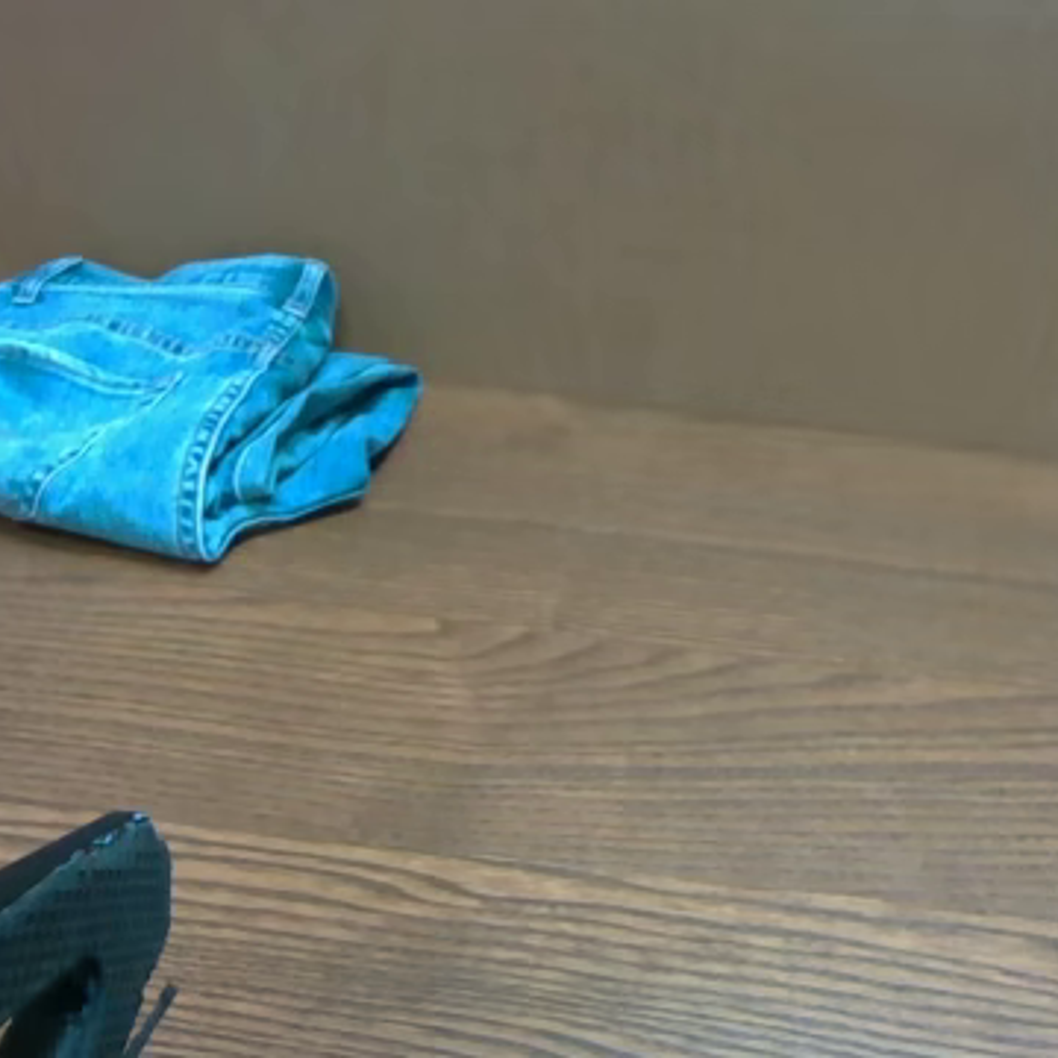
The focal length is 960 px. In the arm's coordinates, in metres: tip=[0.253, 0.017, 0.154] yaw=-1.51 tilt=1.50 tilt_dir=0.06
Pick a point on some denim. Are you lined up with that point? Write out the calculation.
Denim: at (136, 409)
Going straight down, the gripper lands: below the image
Offset right in the image ≈ -0.217 m
Offset up in the image ≈ 0.345 m
Image right, in the arm's axes = (cos(yaw), sin(yaw)) = (cos(-1.51), sin(-1.51)) = (0.061, -0.998)
Image up, in the arm's axes = (-sin(yaw), cos(yaw)) = (0.998, 0.061)
Move = offset right · image right + offset up · image up = -0.217 · (0.061, -0.998) + 0.345 · (0.998, 0.061) = (0.331, 0.238) m
New position = tip + move = (0.253, 0.017) + (0.331, 0.238) = (0.584, 0.255) m
Distance to move = √(0.331² + 0.238²) = 0.408 m
Lined up (within 0.02 m)? 0.408 ≥ 0.02, so no
